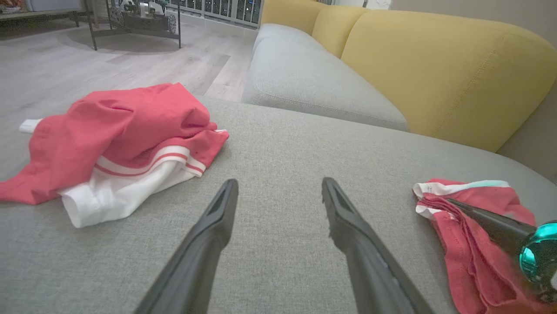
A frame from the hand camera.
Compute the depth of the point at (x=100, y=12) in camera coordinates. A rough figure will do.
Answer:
about 77 inches
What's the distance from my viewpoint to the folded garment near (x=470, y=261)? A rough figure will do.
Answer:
about 7 inches
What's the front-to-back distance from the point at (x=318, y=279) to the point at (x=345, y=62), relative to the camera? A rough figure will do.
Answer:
about 44 inches
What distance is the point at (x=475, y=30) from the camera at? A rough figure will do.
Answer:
about 22 inches
